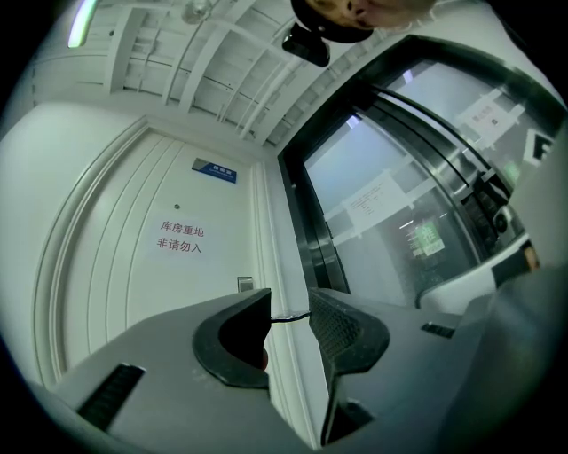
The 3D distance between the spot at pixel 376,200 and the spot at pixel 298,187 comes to 25 inches.
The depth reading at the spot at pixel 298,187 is 43 inches.
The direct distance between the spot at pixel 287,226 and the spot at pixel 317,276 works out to 14 inches.
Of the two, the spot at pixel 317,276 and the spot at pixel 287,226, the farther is the spot at pixel 287,226.
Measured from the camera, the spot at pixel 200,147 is 29 inches away.
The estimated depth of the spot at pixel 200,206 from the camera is 23 inches.
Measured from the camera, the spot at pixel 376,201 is 25 inches away.
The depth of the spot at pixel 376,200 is 25 inches.
